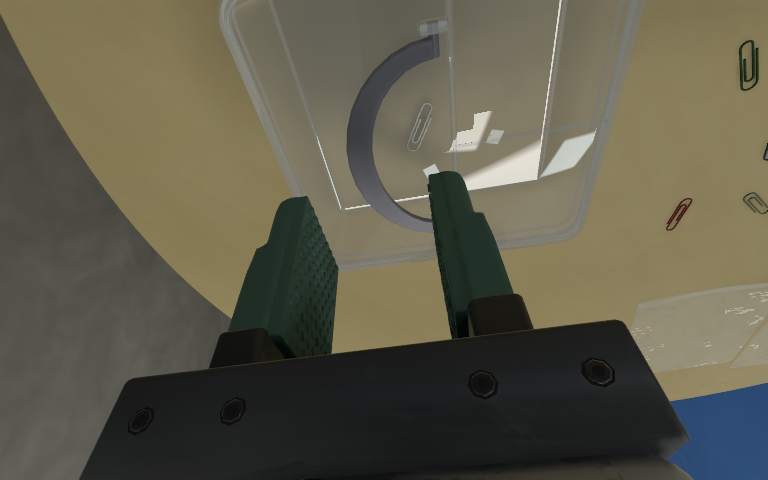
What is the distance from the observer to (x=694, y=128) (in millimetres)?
205

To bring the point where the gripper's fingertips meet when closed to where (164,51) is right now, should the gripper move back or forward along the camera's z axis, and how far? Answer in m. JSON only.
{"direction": "forward", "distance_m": 0.040}

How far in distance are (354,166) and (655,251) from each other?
249 millimetres

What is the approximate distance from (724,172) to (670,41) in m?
0.105

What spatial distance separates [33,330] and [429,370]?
65.0 centimetres

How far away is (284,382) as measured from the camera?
66 mm

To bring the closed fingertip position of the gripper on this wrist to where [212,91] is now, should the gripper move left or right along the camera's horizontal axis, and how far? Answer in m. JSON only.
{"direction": "left", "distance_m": 0.084}

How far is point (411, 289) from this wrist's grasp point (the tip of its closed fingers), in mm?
176

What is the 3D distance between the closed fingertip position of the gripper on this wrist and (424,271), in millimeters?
159

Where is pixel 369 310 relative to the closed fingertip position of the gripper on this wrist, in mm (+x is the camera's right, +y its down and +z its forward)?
(-10, 66, 187)

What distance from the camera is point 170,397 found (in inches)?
2.70

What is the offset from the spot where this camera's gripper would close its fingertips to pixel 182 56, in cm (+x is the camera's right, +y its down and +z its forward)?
(-9.3, -8.2, 4.2)

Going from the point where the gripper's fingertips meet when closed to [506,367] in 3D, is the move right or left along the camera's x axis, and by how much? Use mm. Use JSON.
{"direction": "right", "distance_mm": 22}

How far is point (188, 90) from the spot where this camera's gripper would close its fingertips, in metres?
0.130

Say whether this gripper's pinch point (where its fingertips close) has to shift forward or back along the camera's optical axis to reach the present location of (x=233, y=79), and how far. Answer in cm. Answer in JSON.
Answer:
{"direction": "forward", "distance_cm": 5.0}

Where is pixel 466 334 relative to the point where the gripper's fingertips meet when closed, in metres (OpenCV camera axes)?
(0.021, 0.027, -0.046)

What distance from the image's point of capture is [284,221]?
0.365 feet

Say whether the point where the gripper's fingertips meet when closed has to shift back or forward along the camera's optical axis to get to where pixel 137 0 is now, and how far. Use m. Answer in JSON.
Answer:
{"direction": "forward", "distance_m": 0.026}

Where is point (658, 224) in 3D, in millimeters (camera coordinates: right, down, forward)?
(191, -11, 256)

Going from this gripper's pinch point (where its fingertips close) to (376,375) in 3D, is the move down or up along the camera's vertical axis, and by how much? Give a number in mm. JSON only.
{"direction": "down", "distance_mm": 28}
